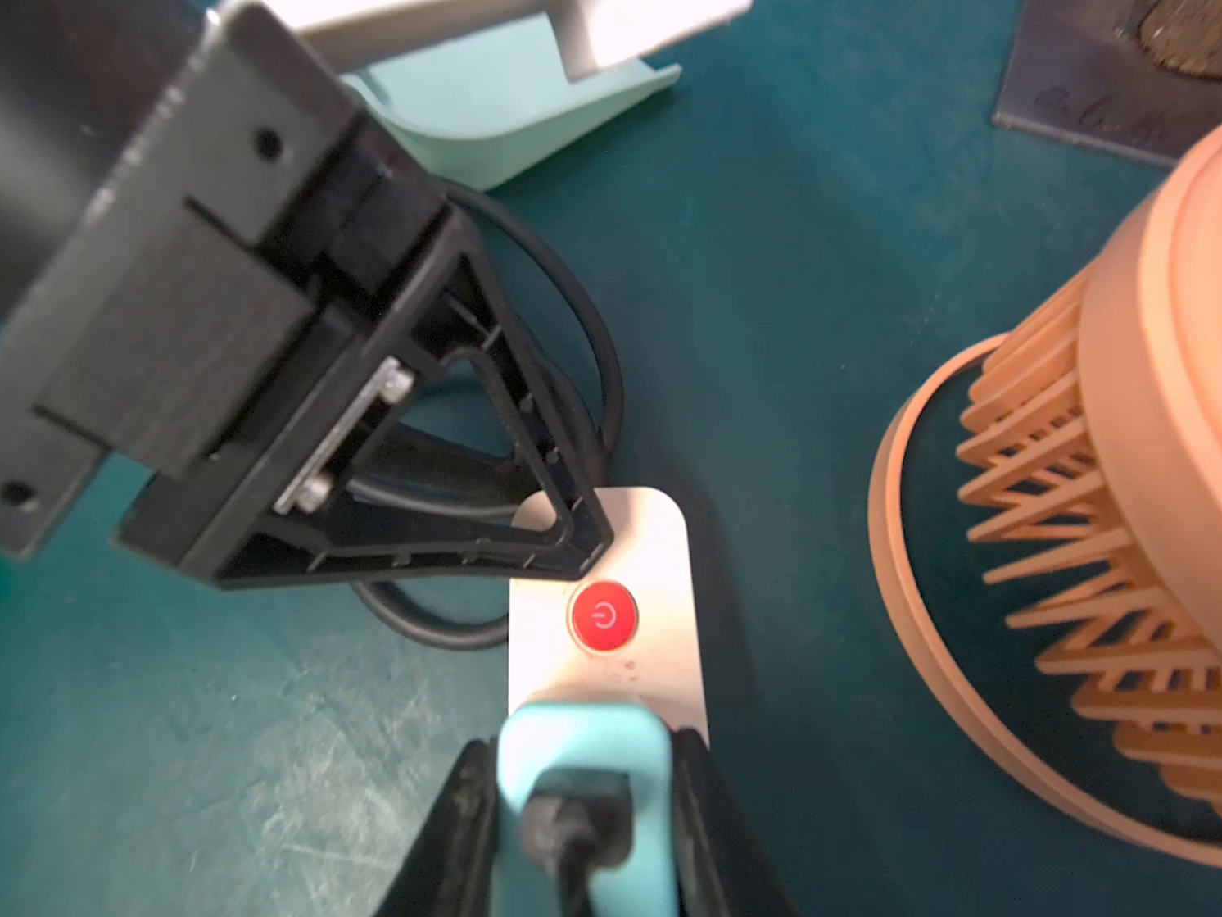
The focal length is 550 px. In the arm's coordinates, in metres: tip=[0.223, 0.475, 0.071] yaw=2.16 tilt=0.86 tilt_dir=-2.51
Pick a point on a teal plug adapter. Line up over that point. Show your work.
Teal plug adapter: pixel (583, 728)
Where the gripper would land: (590, 785)
Gap right in the image: about 0.000 m
Gap up in the image: about 0.009 m
Image right, in the arm's axes = (cos(yaw), sin(yaw)) = (cos(2.16), sin(2.16)) = (-0.556, 0.831)
Image up, in the arm's axes = (-sin(yaw), cos(yaw)) = (-0.831, -0.556)
Move = gap right * image right + gap up * image up = 0.000 * (-0.556, 0.831) + 0.009 * (-0.831, -0.556) = (-0.007, -0.005) m
Target = tip + move = (0.223, 0.475) + (-0.007, -0.005) = (0.216, 0.470) m
Length of the move = sqrt((-0.007)^2 + (-0.005)^2) = 0.009 m
Lined up to begin with (within 0.02 m)? 0.009 < 0.02, so yes
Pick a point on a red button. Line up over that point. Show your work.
Red button: pixel (603, 615)
Where the gripper would land: (590, 785)
Gap right in the image: about 0.004 m
Gap up in the image: about 0.032 m
Image right, in the arm's axes = (cos(yaw), sin(yaw)) = (cos(2.16), sin(2.16)) = (-0.556, 0.831)
Image up, in the arm's axes = (-sin(yaw), cos(yaw)) = (-0.831, -0.556)
Move = gap right * image right + gap up * image up = 0.004 * (-0.556, 0.831) + 0.032 * (-0.831, -0.556) = (-0.029, -0.014) m
Target = tip + move = (0.223, 0.475) + (-0.029, -0.014) = (0.194, 0.461) m
Length of the move = sqrt((-0.029)^2 + (-0.014)^2) = 0.032 m
Lined up to begin with (within 0.02 m)? 0.032 >= 0.02, so no
